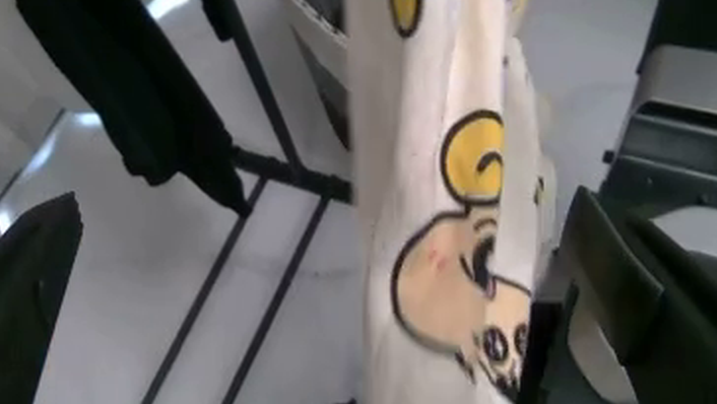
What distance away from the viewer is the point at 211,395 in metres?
1.129

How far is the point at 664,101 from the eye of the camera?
46.5 cm

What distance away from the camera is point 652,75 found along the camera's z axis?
0.482 metres

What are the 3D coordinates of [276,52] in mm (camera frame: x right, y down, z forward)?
(-194, -349, 1500)

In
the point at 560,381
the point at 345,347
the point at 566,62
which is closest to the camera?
the point at 560,381

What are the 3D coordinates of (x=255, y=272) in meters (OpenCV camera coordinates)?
(-0.204, 0.140, 1.239)

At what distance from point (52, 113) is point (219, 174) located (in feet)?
2.526

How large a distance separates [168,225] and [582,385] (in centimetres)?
105.0

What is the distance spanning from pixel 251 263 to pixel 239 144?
289 mm

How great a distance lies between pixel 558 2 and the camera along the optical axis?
1.453 meters

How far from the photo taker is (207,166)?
913 mm

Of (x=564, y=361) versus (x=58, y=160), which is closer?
(x=564, y=361)

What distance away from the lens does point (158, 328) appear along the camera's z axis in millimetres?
1202

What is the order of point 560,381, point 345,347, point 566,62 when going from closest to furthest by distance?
point 560,381 → point 345,347 → point 566,62

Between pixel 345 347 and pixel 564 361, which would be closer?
pixel 564 361

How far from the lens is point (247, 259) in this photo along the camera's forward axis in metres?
1.254

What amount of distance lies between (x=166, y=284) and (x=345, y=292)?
1.191 ft

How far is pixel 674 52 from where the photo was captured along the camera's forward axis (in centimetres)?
48.7

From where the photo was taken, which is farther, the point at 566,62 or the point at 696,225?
the point at 566,62

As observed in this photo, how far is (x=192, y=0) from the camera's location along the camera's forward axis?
1618 millimetres

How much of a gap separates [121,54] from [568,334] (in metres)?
0.563

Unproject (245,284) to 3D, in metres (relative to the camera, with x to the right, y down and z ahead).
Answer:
(-0.222, 0.162, 1.226)

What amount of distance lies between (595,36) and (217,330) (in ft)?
3.182
